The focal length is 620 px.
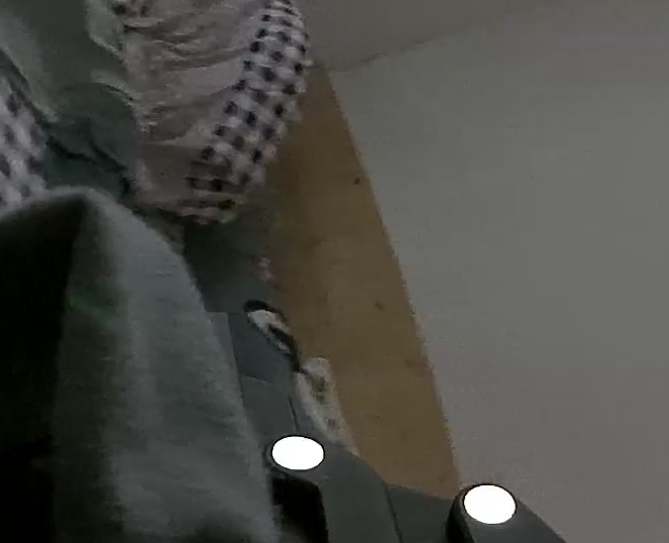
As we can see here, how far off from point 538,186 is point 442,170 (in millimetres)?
260

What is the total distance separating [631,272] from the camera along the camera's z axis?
137.9 centimetres

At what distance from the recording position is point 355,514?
0.081 metres

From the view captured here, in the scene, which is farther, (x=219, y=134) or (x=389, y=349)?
(x=389, y=349)

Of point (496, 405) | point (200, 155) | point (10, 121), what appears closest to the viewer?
point (10, 121)

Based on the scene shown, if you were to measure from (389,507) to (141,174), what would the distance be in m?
0.995

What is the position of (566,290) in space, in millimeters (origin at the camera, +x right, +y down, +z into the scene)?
(547, 58, 1397)

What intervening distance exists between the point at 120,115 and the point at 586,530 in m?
1.159

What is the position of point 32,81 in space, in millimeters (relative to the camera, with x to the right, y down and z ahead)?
(-349, -221, 647)

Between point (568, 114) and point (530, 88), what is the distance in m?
0.144

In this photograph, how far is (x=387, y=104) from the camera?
5.791 feet

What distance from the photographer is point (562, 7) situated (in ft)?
5.988

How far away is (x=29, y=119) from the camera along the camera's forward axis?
63.9 centimetres

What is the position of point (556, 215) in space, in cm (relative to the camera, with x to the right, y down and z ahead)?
(56.1, -11.9, 149.6)

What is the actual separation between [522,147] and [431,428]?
0.782 m

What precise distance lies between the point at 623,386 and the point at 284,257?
853 mm

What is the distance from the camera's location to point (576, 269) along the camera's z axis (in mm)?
1417

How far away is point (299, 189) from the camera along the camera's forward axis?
1584mm

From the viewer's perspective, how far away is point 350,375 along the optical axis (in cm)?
133.5

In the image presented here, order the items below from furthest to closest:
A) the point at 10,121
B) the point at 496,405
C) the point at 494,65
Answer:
the point at 494,65 → the point at 496,405 → the point at 10,121

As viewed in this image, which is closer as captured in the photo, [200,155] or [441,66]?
[200,155]

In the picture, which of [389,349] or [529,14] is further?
[529,14]

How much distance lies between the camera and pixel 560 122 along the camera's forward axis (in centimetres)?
162.2
